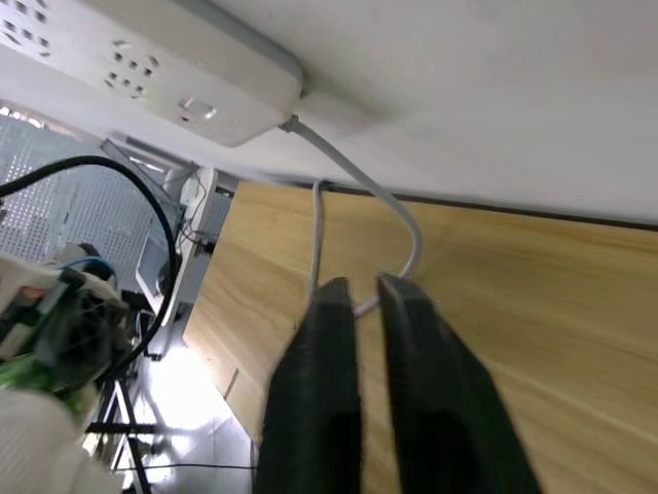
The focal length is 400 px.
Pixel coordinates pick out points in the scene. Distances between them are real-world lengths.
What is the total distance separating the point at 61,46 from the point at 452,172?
9.06 inches

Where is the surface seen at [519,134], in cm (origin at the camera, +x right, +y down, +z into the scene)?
(9.2, -5.3, 19.2)

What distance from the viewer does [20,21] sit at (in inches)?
6.59

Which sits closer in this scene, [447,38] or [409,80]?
[447,38]

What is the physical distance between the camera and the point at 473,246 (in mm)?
294

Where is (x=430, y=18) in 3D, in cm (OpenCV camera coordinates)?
(3.4, -7.7, 13.5)

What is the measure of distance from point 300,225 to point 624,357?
1.204 feet

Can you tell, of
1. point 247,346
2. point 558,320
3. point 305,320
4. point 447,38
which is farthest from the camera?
point 247,346

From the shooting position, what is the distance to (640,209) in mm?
217

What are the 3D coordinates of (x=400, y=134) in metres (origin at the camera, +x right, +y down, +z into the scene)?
(0.043, -0.068, 0.245)

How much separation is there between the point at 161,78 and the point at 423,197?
23.6cm

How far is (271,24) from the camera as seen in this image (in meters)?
0.171

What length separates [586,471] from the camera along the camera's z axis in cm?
20.1

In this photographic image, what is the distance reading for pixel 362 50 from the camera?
17.0 centimetres

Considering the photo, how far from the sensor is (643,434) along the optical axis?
18.9 centimetres

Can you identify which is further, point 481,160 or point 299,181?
point 299,181

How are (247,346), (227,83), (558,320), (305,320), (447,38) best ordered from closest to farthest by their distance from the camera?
1. (305,320)
2. (447,38)
3. (227,83)
4. (558,320)
5. (247,346)

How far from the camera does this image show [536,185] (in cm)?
24.1

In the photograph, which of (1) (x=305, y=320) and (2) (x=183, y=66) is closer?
(1) (x=305, y=320)

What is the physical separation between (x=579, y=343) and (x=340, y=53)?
0.651 ft

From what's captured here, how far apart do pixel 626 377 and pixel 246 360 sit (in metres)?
0.427

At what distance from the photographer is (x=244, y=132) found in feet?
0.729

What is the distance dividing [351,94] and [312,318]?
0.169 meters
